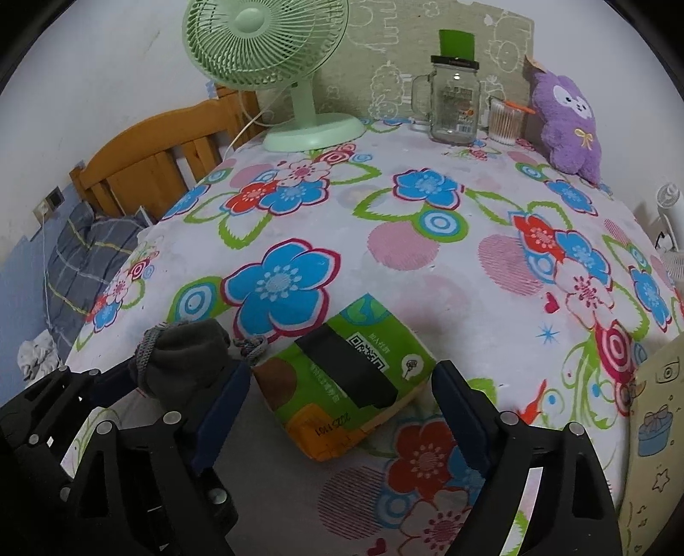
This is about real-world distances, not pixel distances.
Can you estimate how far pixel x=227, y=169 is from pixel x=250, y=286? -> 263 mm.
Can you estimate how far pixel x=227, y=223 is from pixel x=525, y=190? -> 329 mm.
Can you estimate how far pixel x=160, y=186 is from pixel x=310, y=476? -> 838 mm.
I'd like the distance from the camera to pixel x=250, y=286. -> 180 mm.
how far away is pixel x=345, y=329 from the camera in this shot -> 122 mm.
